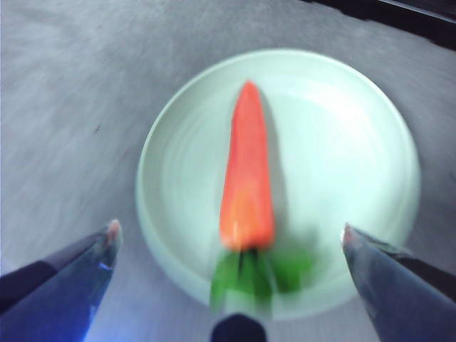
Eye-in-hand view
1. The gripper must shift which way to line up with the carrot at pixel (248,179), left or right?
Right.
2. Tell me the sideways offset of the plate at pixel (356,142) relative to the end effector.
From here, 9.2 centimetres right.
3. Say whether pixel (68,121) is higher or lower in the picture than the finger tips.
In the picture, pixel (68,121) appears higher than the finger tips.
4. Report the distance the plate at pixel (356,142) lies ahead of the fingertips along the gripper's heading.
11.7 centimetres along the approach axis.
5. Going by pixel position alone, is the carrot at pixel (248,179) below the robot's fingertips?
No.
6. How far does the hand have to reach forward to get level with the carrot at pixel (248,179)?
The carrot at pixel (248,179) is 8.7 centimetres ahead.
